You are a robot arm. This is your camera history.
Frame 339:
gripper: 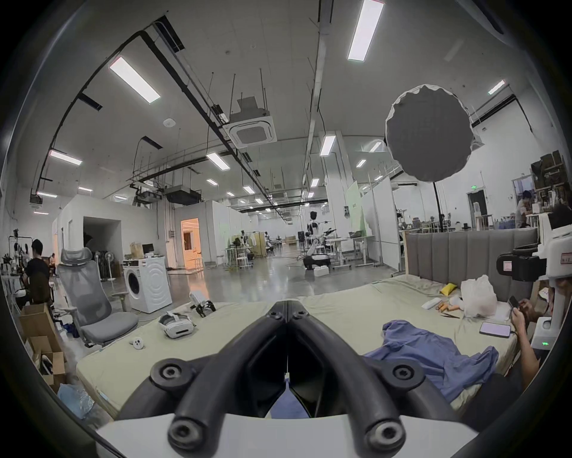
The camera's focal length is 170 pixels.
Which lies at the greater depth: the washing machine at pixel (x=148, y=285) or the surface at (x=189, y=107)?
the surface at (x=189, y=107)
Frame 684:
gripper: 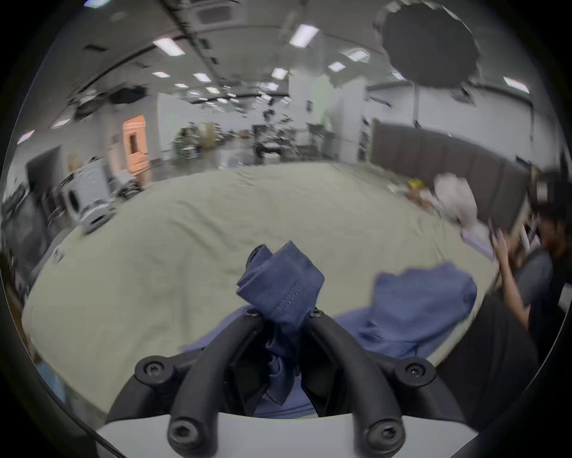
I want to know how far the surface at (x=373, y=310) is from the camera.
0.19 m
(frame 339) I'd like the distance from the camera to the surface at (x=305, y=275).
3.92 m
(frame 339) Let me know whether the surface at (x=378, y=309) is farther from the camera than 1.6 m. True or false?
false
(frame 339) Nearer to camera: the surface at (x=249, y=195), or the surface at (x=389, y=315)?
the surface at (x=389, y=315)
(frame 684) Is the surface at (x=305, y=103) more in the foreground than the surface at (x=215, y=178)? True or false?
false
